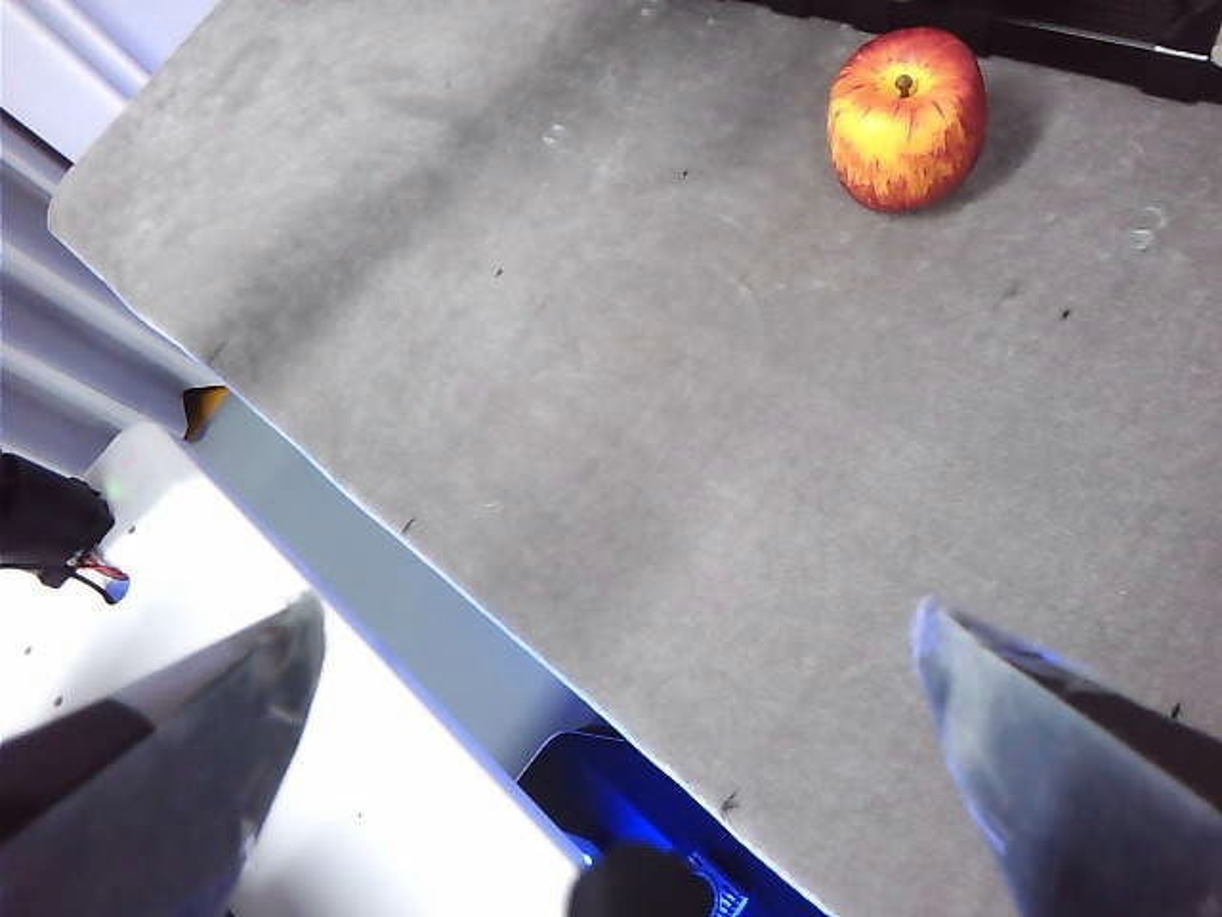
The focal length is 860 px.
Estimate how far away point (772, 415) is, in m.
0.40
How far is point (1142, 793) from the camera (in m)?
0.09
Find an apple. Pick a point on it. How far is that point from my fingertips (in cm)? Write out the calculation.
Where the fingertips would meet: pixel (625, 621), depth ≈ 13.4 cm
Apple: pixel (907, 117), depth ≈ 36.5 cm
Ahead = object depth − fingertip depth = 36.5 − 13.4 = 23.1 cm
Right of the fingertips ≈ 11.9 cm
Down from the fingertips ≈ -16.9 cm
Straight-line distance = √(ahead² + right² + down²) = √(23.1² + 11.9² + (-16.9)²) = 31.0 cm
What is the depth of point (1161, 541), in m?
0.32
